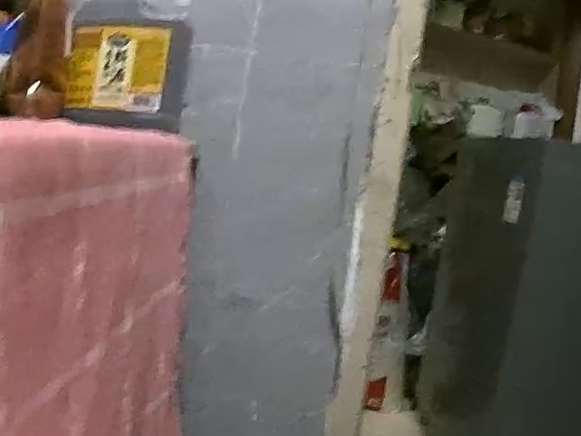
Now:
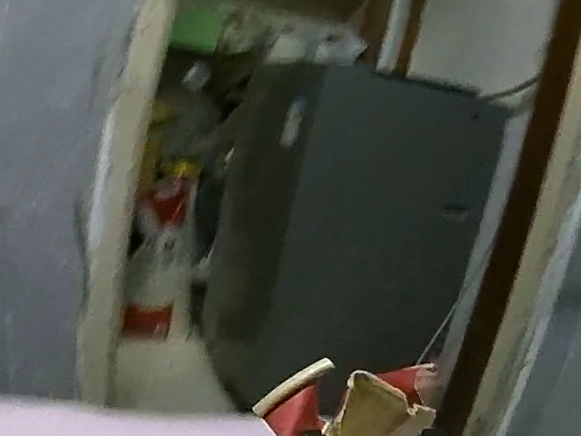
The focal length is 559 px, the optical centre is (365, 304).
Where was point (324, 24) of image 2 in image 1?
[516, 93]
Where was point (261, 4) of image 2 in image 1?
[454, 74]
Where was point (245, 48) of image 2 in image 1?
[445, 121]
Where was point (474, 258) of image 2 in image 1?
out of view
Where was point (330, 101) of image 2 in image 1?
[550, 178]
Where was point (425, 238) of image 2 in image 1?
out of view
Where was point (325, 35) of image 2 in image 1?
[520, 106]
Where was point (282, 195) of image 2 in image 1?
[506, 274]
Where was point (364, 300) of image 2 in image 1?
out of view
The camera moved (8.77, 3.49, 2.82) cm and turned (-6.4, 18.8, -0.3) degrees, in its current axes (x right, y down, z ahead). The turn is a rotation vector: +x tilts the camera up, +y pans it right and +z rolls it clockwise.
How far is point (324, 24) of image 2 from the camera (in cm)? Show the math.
Match in image 1: (516, 93)
Lens distortion: too large to triangulate
Depth by eye ≈ 188.0 cm
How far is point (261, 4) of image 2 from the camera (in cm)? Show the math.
Match in image 1: (454, 74)
Lens distortion: too large to triangulate
Depth by eye ≈ 175.8 cm
